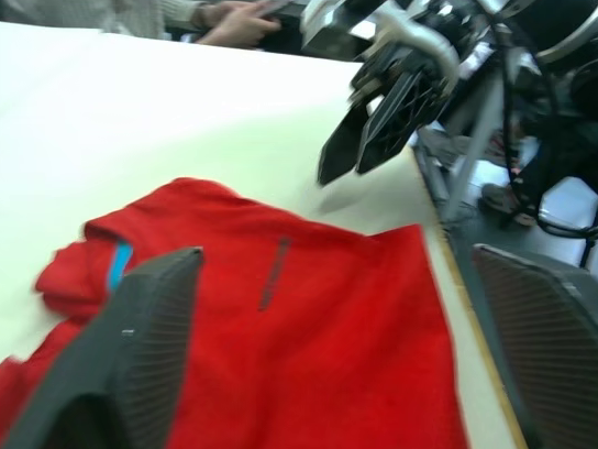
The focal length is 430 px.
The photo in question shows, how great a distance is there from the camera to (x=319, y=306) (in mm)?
237

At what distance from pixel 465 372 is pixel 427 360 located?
0.03 m

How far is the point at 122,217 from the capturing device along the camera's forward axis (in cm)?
27.0

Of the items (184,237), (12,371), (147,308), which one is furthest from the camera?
(184,237)

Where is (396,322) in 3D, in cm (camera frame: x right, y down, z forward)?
(5.1, 5.2, 22.8)

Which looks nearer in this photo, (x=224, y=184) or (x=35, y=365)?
(x=35, y=365)

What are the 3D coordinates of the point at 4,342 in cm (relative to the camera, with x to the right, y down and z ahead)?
(-14.6, 5.9, 20.9)

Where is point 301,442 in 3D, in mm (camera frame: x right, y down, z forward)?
(1, 90, 177)

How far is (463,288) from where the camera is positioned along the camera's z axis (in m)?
0.28

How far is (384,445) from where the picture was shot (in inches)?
7.08

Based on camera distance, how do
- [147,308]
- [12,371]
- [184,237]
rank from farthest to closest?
1. [184,237]
2. [12,371]
3. [147,308]

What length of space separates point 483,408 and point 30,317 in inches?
9.29

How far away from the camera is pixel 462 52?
0.27 meters

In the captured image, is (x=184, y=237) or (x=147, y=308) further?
(x=184, y=237)

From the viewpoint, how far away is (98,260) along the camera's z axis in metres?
0.23

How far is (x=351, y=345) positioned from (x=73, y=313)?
0.14 m

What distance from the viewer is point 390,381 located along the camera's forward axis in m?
0.20

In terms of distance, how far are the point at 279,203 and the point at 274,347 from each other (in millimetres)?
143

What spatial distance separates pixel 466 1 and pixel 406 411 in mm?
239

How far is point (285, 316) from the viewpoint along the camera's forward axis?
0.23 metres

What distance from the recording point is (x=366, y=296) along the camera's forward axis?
0.25 meters

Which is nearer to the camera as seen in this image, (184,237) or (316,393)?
(316,393)
